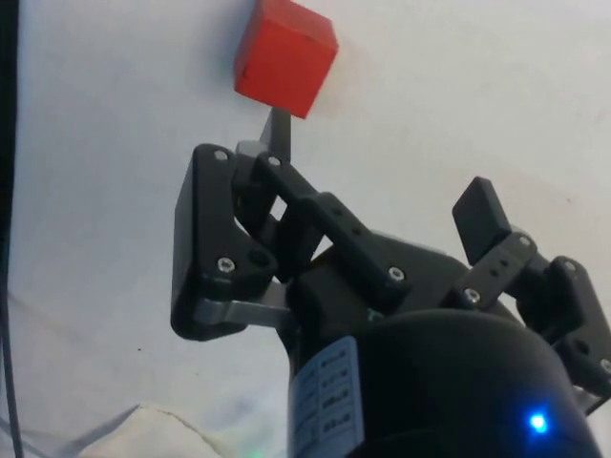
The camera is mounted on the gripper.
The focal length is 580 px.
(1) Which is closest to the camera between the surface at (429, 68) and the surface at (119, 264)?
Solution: surface at (429, 68)
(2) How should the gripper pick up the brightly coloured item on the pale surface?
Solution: Open the fingers around opposite sides, then close gently.
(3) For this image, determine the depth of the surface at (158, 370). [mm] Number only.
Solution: 585
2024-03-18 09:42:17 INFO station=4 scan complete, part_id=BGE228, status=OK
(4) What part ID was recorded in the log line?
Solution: The recorded part ID was BGE228.
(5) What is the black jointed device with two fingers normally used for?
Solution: It is a gripper, used for grasping and holding objects.
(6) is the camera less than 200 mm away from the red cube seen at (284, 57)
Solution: no
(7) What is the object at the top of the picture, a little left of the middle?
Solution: A red block
